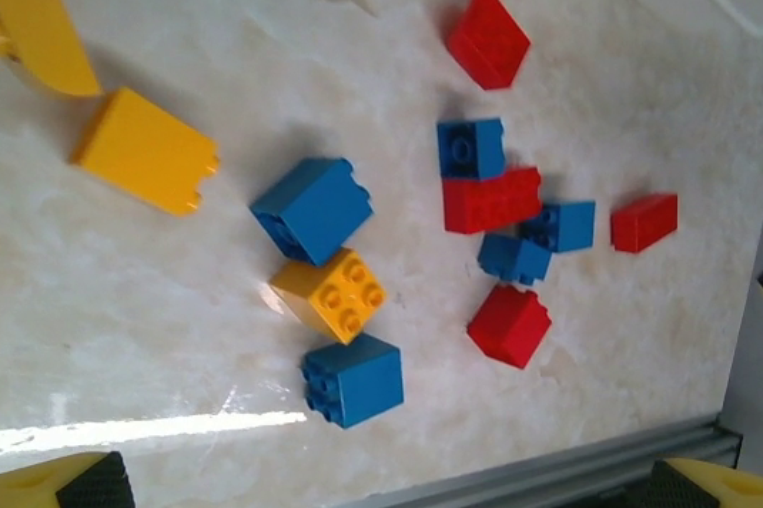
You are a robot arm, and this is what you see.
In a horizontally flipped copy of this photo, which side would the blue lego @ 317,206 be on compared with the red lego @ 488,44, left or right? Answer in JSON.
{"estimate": "right"}
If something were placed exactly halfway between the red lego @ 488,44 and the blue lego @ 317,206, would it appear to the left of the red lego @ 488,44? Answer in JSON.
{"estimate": "yes"}
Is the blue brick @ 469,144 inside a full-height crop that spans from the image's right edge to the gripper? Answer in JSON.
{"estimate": "yes"}
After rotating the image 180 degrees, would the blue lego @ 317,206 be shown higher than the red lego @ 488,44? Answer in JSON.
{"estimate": "yes"}
